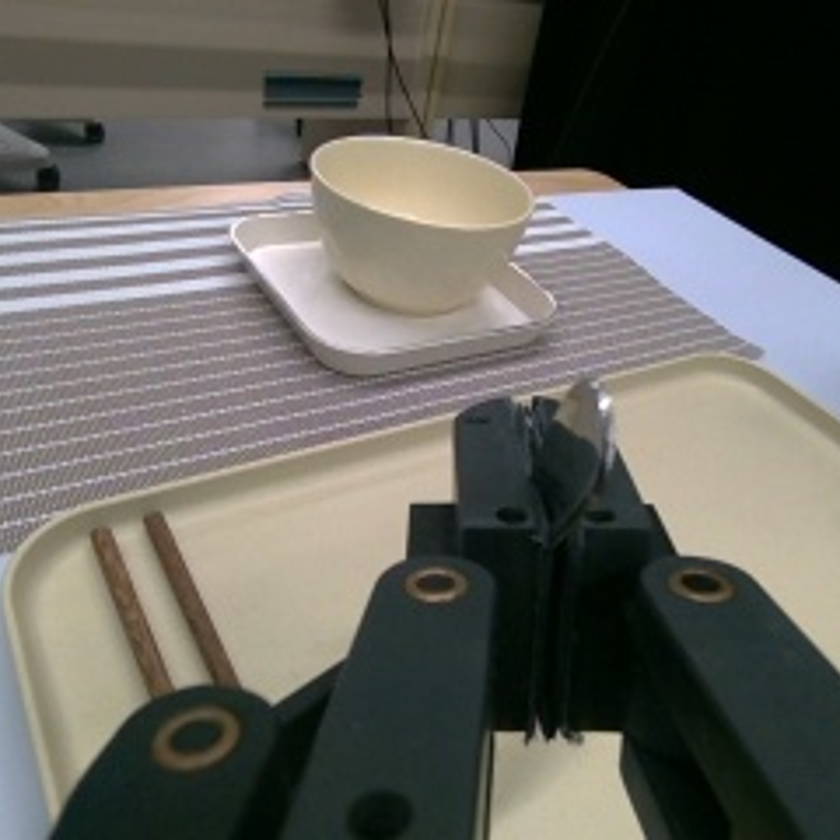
Query: Does the bowl fit in 8.9 inches of space side to side?
Result: Yes
Query: How far is the bowl from where the picture was taken, in inches? Digits only.
Result: 14.0
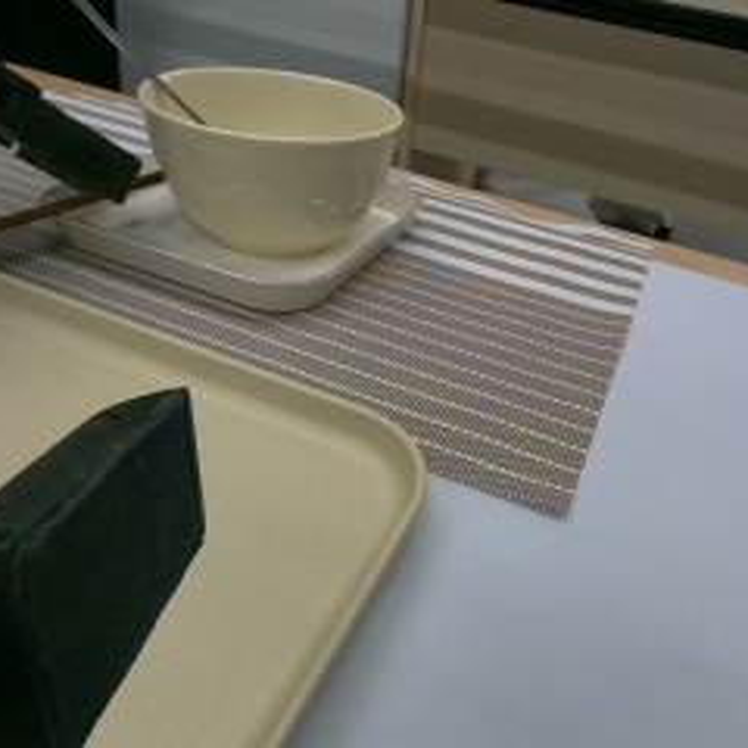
Query: Does the cream bowl fit in 5.8 inches of space side to side?
Result: Yes
Query: How far is the striped placemat from where the picture was taken, in inches? Digits only.
Result: 11.7
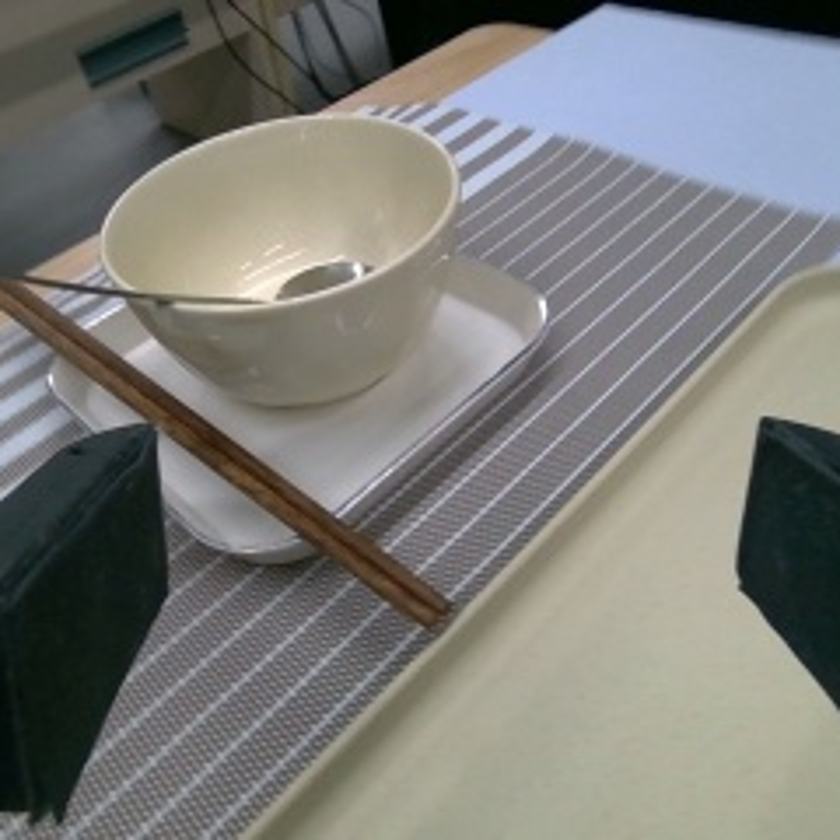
Query: How far is the brown chopstick from where the picture was taken, in inches? Digits only.
Result: 11.6
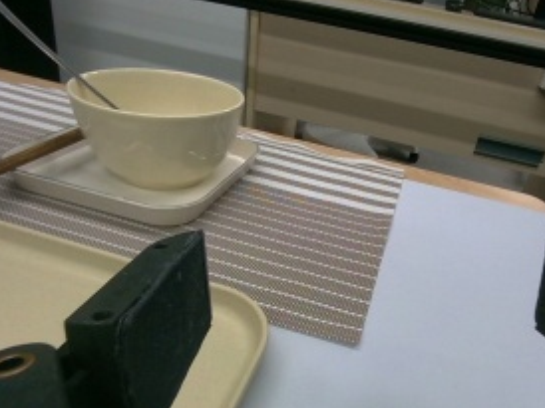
Query: How far is the bowl from where the picture was taken, in inches? Digits only.
Result: 11.0
